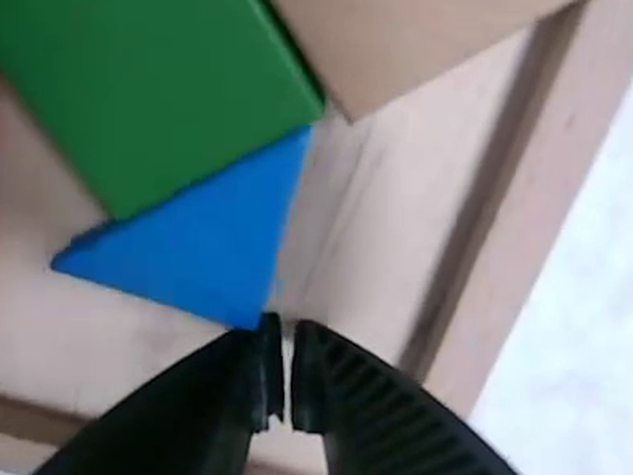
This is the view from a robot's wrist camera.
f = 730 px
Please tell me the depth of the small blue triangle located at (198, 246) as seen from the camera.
11.5cm

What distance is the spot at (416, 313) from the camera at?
12.5cm

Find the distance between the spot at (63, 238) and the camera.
12.1cm

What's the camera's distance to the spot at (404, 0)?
9.4cm

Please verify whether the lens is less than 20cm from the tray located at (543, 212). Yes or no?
yes

